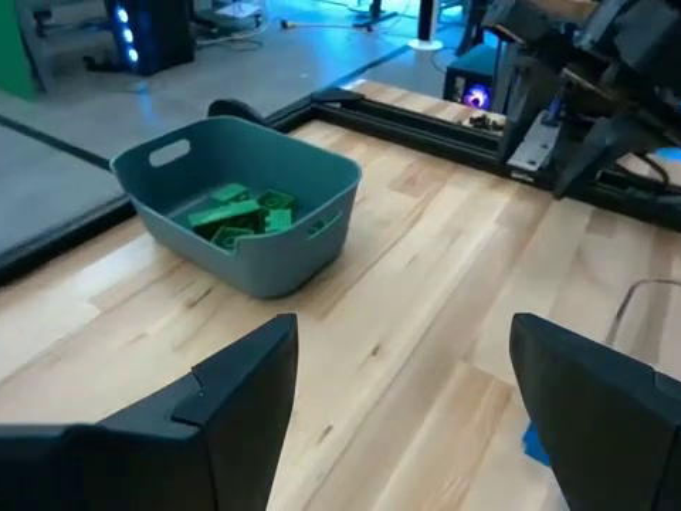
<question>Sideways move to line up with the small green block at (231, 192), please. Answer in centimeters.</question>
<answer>About 14.1 centimeters to the left.</answer>
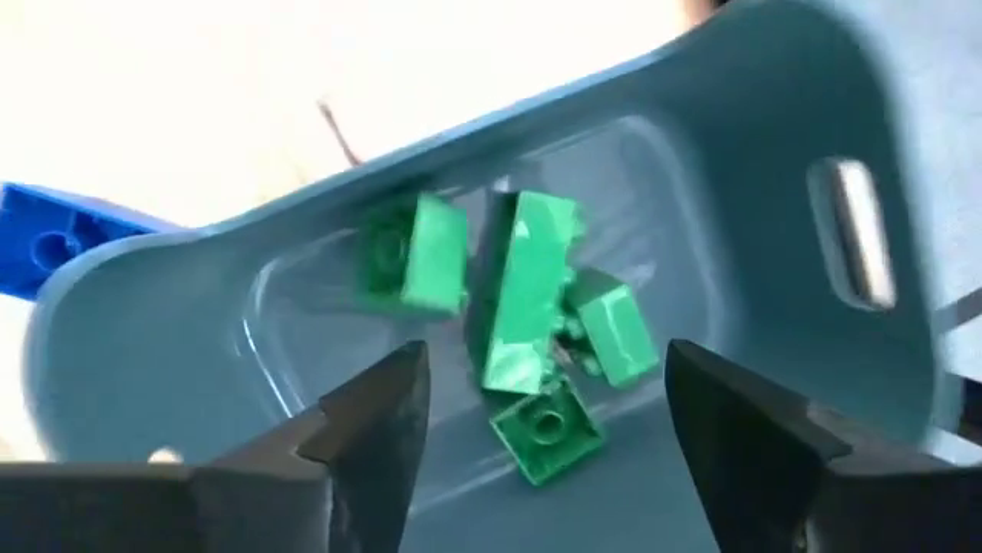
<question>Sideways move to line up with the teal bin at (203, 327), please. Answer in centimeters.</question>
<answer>About 9.4 centimeters to the left.</answer>
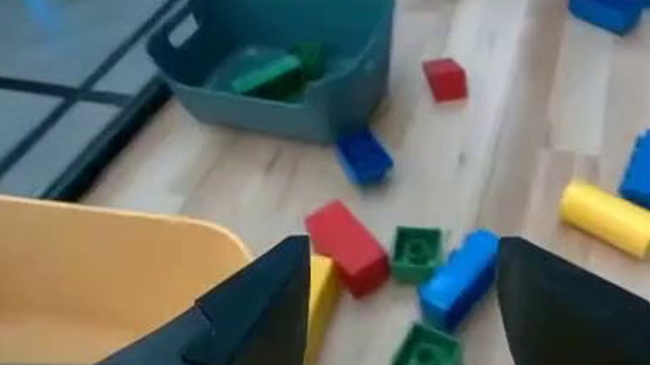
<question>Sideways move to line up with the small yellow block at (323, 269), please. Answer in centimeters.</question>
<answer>About 3.2 centimeters to the left.</answer>
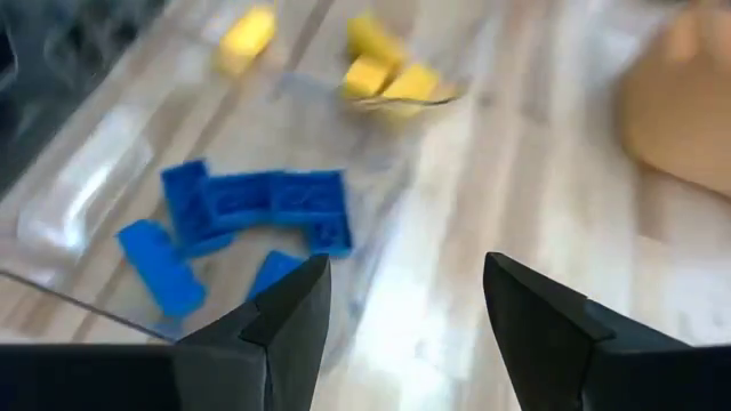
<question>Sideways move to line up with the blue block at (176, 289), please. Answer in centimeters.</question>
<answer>About 13.7 centimeters to the left.</answer>
